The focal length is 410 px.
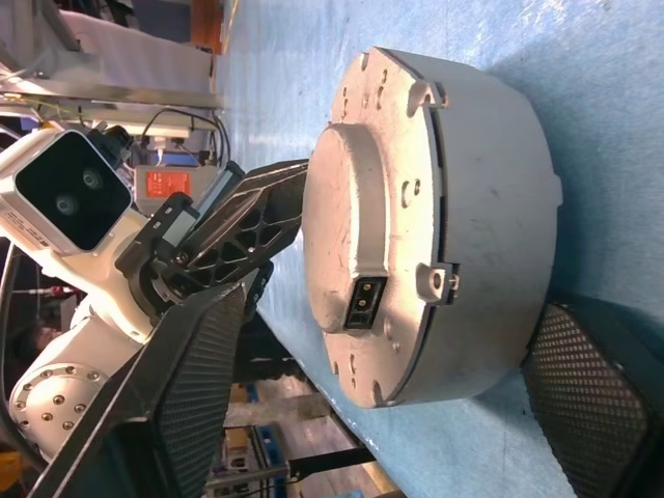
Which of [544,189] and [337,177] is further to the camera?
[337,177]

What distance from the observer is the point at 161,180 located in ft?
2.28

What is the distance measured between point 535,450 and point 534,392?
0.03 m

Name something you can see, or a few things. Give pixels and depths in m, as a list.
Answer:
- motor housing (488, 209): 0.072 m

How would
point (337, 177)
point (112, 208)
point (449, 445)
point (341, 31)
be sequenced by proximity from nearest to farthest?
1. point (337, 177)
2. point (449, 445)
3. point (112, 208)
4. point (341, 31)

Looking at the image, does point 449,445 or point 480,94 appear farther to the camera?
point 449,445

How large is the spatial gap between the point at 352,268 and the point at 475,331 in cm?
2.7

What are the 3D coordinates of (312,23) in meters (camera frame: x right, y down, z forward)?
(-0.009, -0.140, 0.252)

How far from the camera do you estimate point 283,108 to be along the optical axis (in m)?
0.33

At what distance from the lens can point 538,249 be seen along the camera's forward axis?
7.4 cm

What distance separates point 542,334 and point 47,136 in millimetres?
180

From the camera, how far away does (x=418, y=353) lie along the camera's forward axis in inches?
3.12

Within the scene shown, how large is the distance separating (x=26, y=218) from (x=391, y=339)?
148 millimetres

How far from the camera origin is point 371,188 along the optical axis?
0.09 metres

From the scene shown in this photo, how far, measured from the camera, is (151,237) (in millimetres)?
165

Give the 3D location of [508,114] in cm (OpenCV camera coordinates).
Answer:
(3.5, -2.6, 7.7)

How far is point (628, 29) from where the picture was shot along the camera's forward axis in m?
0.08

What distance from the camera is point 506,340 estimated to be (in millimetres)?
82
